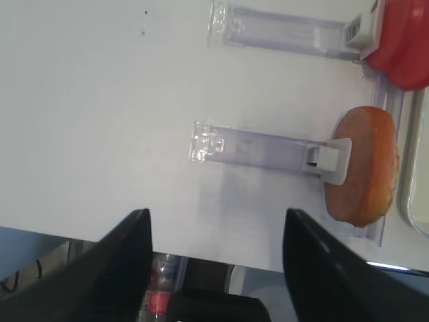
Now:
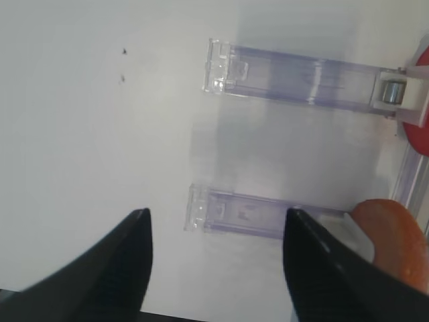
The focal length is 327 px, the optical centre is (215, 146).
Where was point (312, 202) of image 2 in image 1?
[300, 136]
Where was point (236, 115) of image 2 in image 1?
[234, 61]
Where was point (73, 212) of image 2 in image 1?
[91, 147]
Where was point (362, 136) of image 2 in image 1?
[336, 77]
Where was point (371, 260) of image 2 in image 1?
[349, 151]
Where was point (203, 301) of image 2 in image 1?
[205, 235]
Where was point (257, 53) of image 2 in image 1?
[249, 12]
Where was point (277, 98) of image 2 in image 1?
[266, 47]
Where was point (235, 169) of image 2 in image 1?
[233, 107]
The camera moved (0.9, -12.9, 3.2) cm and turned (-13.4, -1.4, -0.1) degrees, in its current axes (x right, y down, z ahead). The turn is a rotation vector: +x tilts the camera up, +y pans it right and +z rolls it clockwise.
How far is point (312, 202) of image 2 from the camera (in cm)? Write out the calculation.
Same point in image 1: (300, 136)
Lens distortion: small
With the camera's turn undone = (300, 136) rotated by (13.4, 1.4, 0.1) degrees = (312, 57)
Disparity in y = 57 - 202 = -145 px
Pixels from centre = 57 - 146 = -89 px
Depth = (focal length × move down - pixels from centre × move ahead) / disparity = (327 × (-12.9) - (-89) × 3.2) / (-145) = (-4218.3 - (-284.8)) / (-145) = -3933.5 / (-145) = 27.1 cm
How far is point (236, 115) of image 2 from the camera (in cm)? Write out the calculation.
Same point in image 1: (234, 61)
Lens distortion: small
With the camera's turn undone = (234, 61) rotated by (13.4, 1.4, 0.1) degrees = (245, -28)
Disparity in y = -28 - 115 = -143 px
Pixels from centre = -28 - 146 = -174 px
Depth = (focal length × move down - pixels from centre × move ahead) / disparity = (327 × (-12.9) - (-174) × 3.2) / (-143) = (-4218.3 - (-556.8)) / (-143) = -3661.5 / (-143) = 25.6 cm
